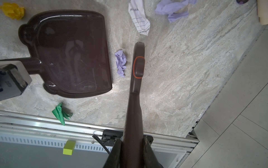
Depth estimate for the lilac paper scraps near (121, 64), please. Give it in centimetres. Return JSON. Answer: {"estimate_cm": 25.3}
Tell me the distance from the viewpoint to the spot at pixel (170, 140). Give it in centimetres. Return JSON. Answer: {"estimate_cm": 39.3}
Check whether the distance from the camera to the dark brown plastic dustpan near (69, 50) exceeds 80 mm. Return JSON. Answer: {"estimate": true}
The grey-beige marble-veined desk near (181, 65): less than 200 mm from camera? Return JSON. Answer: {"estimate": false}
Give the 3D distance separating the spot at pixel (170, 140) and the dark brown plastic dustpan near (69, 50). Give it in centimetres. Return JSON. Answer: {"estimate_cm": 44.8}
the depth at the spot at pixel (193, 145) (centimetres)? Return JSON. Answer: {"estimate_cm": 42.1}
